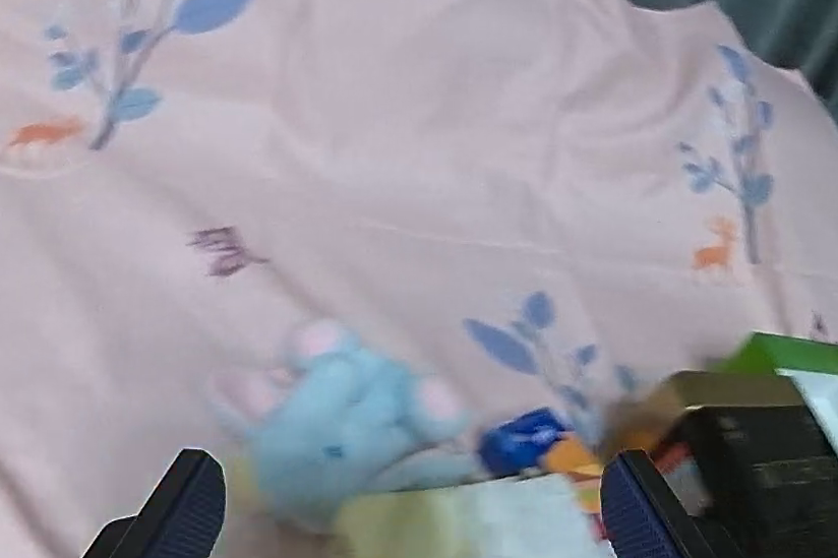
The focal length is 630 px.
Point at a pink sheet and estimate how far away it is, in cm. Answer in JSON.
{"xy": [107, 130], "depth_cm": 43.5}
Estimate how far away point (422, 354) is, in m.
0.387
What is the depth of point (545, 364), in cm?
41.8
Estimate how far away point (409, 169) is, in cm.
50.8
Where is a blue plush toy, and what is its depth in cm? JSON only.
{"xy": [345, 424], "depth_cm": 25.0}
